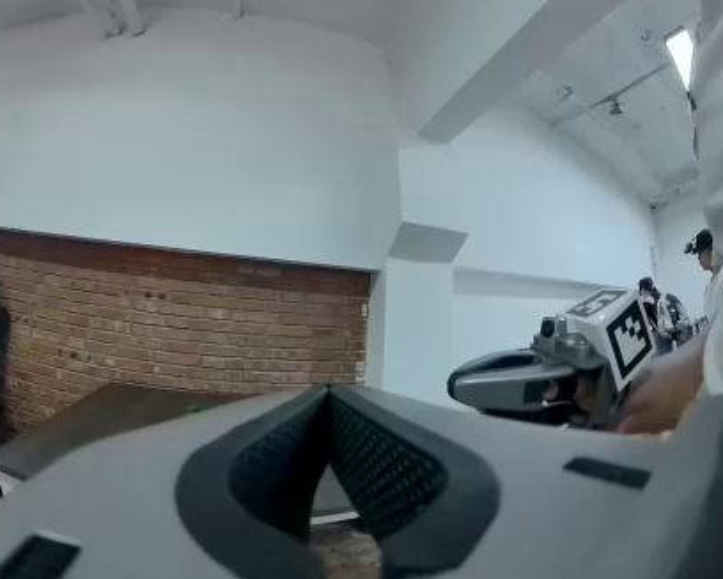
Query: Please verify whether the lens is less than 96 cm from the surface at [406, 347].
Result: No.
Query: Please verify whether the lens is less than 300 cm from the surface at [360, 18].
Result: Yes.
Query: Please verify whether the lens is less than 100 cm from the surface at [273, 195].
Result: No.
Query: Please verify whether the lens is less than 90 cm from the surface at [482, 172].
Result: No.
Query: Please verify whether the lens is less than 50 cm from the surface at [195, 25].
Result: No.
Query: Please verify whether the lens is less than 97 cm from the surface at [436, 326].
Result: No.
